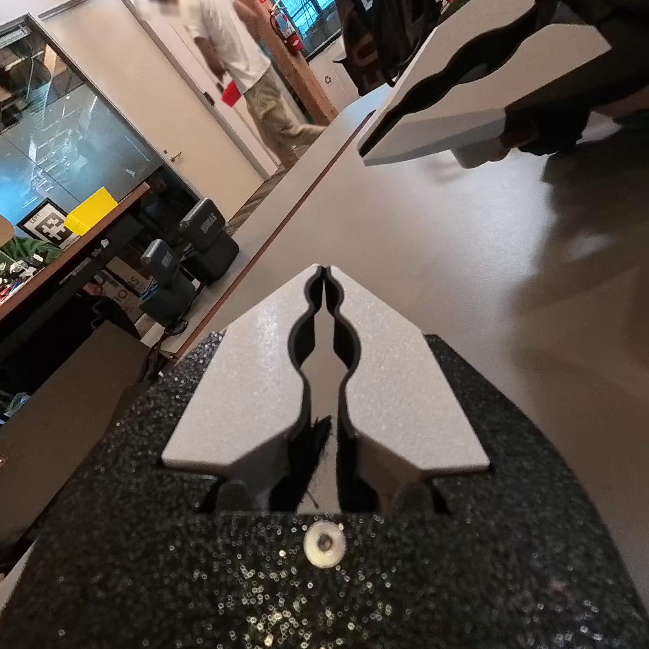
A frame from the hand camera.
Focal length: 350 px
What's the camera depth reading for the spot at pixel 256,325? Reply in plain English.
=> Close to 10 cm.
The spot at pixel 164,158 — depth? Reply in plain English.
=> 359 cm, roughly.
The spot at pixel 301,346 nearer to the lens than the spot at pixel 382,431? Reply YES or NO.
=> NO
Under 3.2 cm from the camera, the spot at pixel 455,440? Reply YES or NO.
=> NO
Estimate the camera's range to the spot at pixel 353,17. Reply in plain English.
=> 163 cm from the camera.
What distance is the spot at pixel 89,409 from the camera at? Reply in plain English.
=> That's 42 cm.
